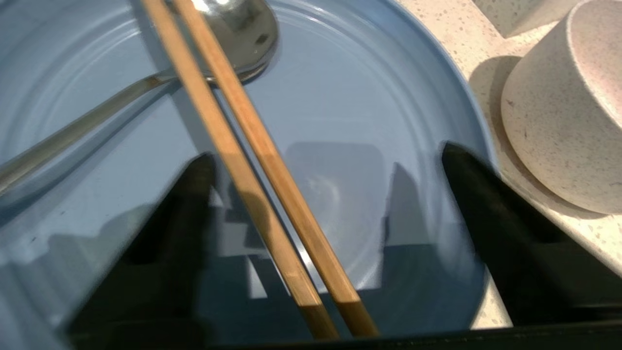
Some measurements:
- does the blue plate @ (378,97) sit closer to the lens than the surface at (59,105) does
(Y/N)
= N
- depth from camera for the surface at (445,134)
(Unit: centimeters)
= 15.1
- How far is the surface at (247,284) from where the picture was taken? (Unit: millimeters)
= 128
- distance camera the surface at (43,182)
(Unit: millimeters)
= 116
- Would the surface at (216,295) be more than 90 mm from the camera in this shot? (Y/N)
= Y
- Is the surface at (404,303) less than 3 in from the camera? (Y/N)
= N
